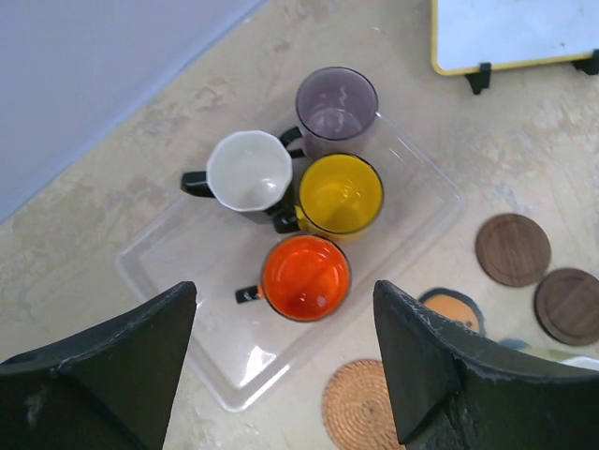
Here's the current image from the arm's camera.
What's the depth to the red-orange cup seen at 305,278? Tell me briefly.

Looking through the camera, the red-orange cup seen at 305,278 is about 441 mm away.

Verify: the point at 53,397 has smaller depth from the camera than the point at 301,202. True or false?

True

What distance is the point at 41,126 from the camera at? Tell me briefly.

The camera sees the point at 41,126 at a depth of 432 mm.

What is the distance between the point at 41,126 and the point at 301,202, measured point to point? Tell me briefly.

The straight-line distance between the point at 41,126 and the point at 301,202 is 332 mm.

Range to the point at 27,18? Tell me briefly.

The estimated depth of the point at 27,18 from the camera is 344 mm.

